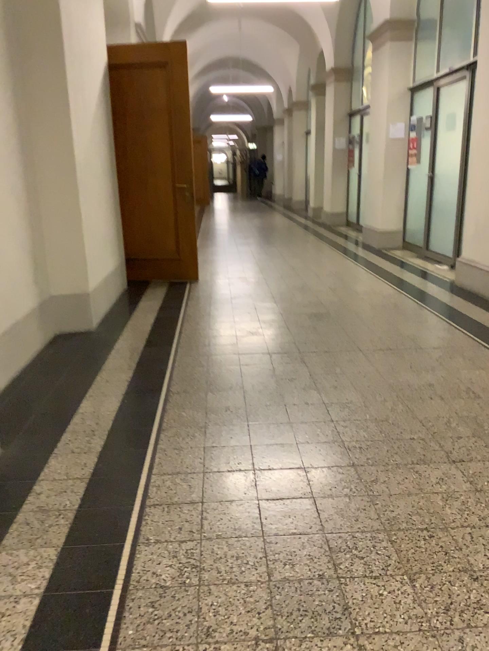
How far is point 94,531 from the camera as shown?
5.76 feet

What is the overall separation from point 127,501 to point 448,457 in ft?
4.14

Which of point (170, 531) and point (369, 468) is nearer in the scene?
point (170, 531)

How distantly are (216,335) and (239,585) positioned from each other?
91.6 inches

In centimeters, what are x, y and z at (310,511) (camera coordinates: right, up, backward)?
(23, -66, -184)

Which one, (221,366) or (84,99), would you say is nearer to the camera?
(221,366)

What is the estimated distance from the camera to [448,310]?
4211 millimetres

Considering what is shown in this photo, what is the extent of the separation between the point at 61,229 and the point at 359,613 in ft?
10.5

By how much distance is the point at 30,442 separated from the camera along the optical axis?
2344 millimetres

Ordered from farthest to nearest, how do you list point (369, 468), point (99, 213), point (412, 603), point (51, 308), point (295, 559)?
point (99, 213) > point (51, 308) > point (369, 468) > point (295, 559) > point (412, 603)

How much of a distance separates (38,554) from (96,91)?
3951 millimetres

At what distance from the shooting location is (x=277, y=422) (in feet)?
8.23

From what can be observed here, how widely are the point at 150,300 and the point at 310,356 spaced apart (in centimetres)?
198

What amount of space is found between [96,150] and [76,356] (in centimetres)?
206

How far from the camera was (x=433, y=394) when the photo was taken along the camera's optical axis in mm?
2756

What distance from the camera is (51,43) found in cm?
358

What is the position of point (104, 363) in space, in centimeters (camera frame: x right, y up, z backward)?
(-84, -28, -328)

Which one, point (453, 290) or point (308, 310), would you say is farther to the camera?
point (453, 290)

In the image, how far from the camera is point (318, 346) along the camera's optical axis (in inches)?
138

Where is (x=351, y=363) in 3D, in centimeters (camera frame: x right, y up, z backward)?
(64, -27, -319)

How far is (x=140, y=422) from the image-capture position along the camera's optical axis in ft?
8.30

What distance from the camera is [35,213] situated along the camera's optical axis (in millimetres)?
3668

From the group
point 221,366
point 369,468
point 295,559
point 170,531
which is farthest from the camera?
point 221,366
